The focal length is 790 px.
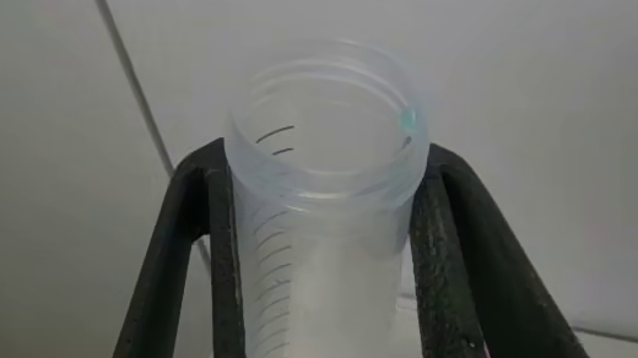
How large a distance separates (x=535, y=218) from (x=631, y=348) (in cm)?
10.8

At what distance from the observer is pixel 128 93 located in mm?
442

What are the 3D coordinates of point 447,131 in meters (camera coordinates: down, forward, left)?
(-0.022, 0.382, -0.060)

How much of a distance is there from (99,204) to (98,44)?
175mm

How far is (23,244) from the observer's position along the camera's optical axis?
681 millimetres

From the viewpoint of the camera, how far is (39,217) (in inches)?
24.45

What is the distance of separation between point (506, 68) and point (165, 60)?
172mm

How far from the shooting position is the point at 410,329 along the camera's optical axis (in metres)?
0.487

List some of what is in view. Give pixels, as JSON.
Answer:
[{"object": "clear test tube", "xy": [319, 245]}]

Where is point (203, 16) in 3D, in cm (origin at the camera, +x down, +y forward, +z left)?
(-7.7, 37.5, 5.6)

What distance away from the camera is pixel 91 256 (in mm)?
647

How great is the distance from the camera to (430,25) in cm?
33.9

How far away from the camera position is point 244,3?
1.181ft

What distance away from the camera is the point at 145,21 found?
38.9 cm
